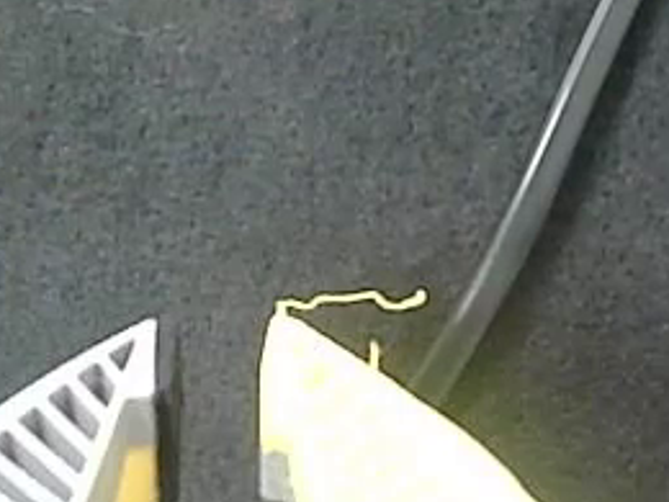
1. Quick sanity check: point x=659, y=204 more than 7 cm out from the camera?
Yes.
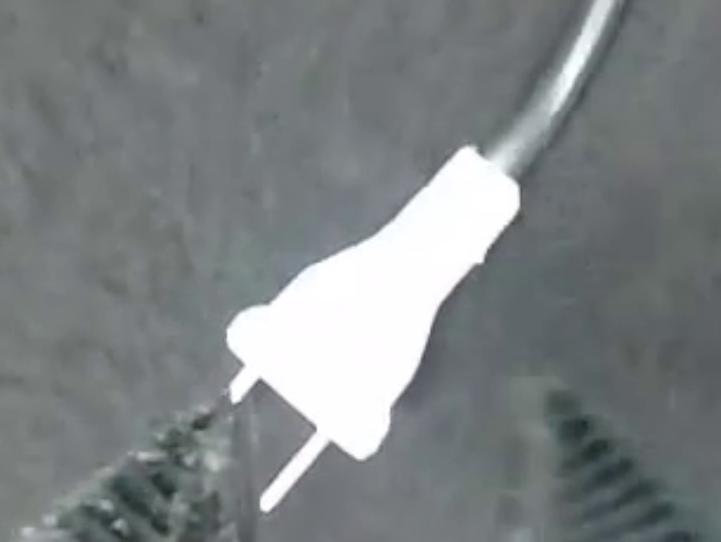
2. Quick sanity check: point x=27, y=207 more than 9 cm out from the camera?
Yes.
